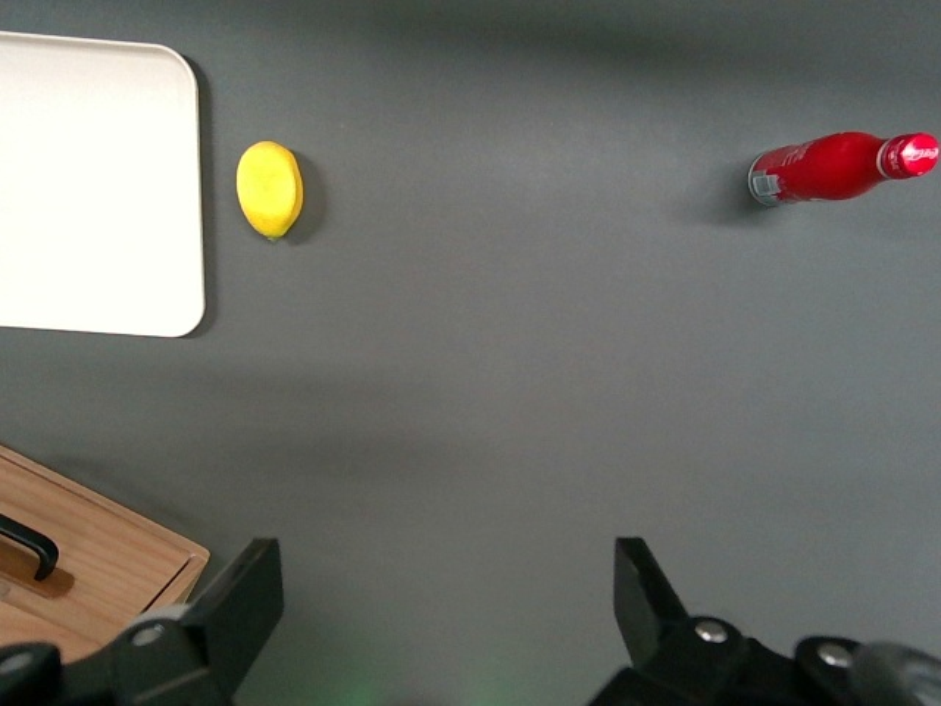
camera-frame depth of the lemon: 51.0cm
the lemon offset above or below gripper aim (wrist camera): 15.9cm up
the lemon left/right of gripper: left
